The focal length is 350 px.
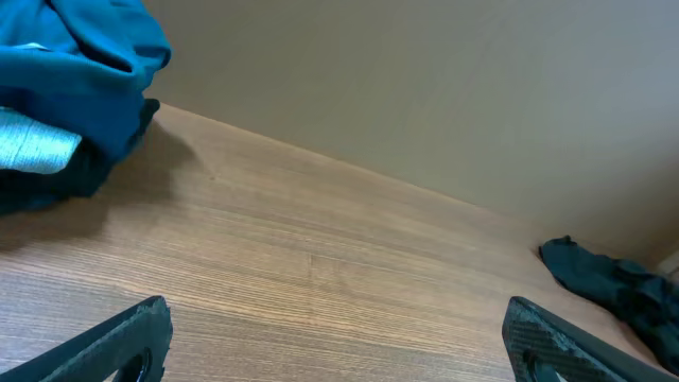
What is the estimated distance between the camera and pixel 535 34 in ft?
1.78

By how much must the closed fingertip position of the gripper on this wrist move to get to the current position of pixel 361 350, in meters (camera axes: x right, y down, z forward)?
(0.020, 0.108, 0.211)

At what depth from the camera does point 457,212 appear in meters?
0.65

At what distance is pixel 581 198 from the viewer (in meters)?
0.74

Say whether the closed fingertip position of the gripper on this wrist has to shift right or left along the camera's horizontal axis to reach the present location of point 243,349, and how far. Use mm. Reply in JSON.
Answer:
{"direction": "left", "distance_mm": 74}

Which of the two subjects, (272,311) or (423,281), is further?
(423,281)

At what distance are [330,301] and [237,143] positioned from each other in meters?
0.31

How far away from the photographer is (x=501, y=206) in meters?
0.73

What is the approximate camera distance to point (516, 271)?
1.791ft

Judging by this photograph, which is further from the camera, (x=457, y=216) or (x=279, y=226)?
(x=457, y=216)

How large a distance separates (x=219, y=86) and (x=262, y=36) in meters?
0.11

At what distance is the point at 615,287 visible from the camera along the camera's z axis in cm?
55.6

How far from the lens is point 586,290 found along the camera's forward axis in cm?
55.8

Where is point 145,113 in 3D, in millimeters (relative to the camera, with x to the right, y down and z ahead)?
(-243, -98, 428)

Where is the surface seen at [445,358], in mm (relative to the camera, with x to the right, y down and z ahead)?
(103, 164, 336)

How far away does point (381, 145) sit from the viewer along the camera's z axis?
634mm

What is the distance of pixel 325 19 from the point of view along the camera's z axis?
51.3 cm

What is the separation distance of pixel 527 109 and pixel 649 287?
347 mm

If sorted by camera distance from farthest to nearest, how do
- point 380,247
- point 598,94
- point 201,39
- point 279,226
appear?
point 598,94 → point 201,39 → point 380,247 → point 279,226

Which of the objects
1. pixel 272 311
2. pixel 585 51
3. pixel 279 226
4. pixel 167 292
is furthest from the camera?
pixel 585 51

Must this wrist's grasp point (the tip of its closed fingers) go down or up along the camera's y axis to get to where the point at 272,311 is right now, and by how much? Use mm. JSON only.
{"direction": "down", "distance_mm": 72}

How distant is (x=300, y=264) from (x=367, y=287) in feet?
0.26

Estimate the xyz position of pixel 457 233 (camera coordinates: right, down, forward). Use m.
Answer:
(0.197, 0.071, 0.576)

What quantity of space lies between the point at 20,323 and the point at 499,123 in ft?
2.21

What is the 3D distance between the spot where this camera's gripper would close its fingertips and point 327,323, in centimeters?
23.8

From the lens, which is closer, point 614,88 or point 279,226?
point 279,226

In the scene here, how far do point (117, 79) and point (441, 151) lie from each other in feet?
1.72
